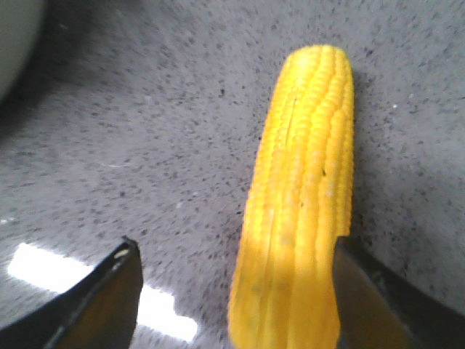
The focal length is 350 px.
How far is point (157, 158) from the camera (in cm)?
22.0
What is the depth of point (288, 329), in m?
0.15
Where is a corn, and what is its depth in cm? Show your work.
Location: (299, 201)
Edges: (249, 193), (351, 204)
Apparent size = √((351 - 249)² + (204 - 193)²) = 103 px
Real size ≈ 4.9 cm
Depth = focal length × real size / apparent size = 350 × 4.9 / 103 = 16.7 cm
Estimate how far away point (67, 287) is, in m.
0.20
